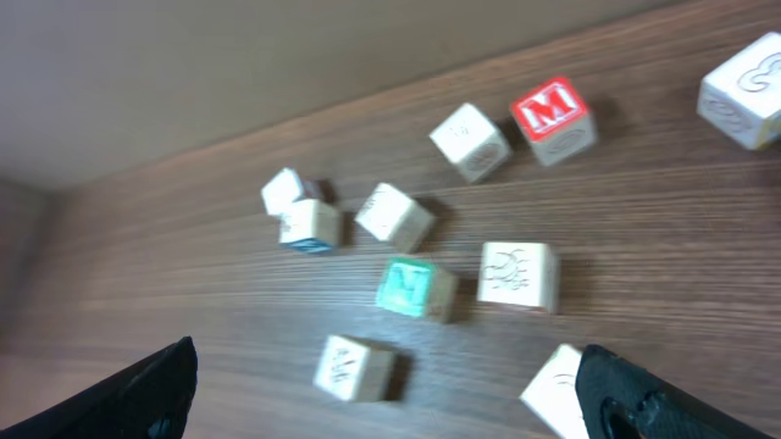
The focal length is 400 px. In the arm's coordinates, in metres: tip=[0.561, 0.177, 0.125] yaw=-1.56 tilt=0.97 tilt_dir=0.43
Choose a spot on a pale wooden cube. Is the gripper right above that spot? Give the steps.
Pale wooden cube: at (356, 364)
Where the gripper would land: (522, 382)
Offset right in the image ≈ -0.085 m
Offset up in the image ≈ 0.010 m
Image right, in the arm's axes = (cos(yaw), sin(yaw)) = (cos(-1.56), sin(-1.56)) = (0.011, -1.000)
Image up, in the arm's axes = (-sin(yaw), cos(yaw)) = (1.000, 0.011)
Move = offset right * image right + offset up * image up = -0.085 * (0.011, -1.000) + 0.010 * (1.000, 0.011) = (0.009, 0.085) m
New position = tip + move = (0.561, 0.177) + (0.009, 0.085) = (0.570, 0.262) m
Length of the move = sqrt(0.009^2 + 0.085^2) = 0.085 m
Lined up (within 0.02 m)? 0.085 >= 0.02, so no
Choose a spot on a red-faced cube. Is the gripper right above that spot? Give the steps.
Red-faced cube: at (552, 114)
Where the gripper would land: (522, 382)
Offset right in the image ≈ 0.040 m
Offset up in the image ≈ 0.132 m
Image right, in the arm's axes = (cos(yaw), sin(yaw)) = (cos(-1.56), sin(-1.56)) = (0.011, -1.000)
Image up, in the arm's axes = (-sin(yaw), cos(yaw)) = (1.000, 0.011)
Move = offset right * image right + offset up * image up = 0.040 * (0.011, -1.000) + 0.132 * (1.000, 0.011) = (0.132, -0.039) m
New position = tip + move = (0.561, 0.177) + (0.132, -0.039) = (0.693, 0.138) m
Length of the move = sqrt(0.132^2 + (-0.039)^2) = 0.138 m
Lined up (within 0.02 m)? 0.138 >= 0.02, so no
